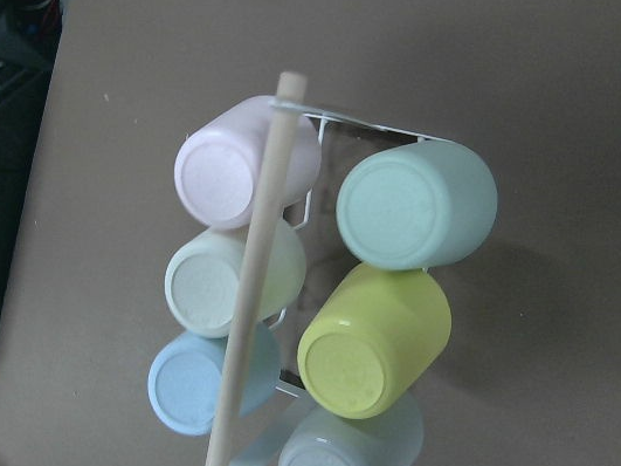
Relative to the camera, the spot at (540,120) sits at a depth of 0.340m.
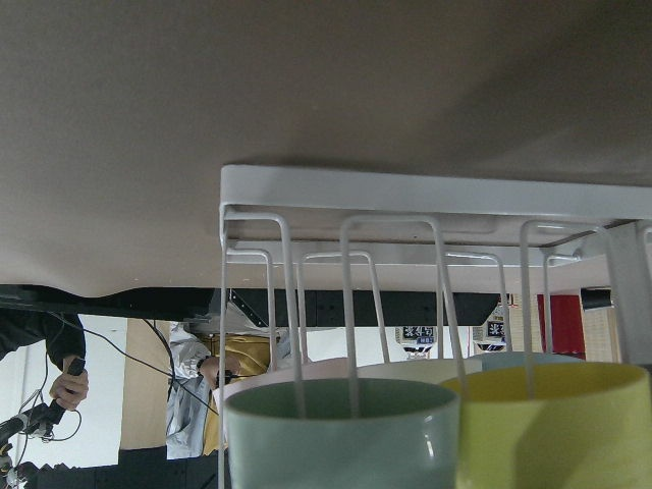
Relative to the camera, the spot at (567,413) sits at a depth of 0.141m.
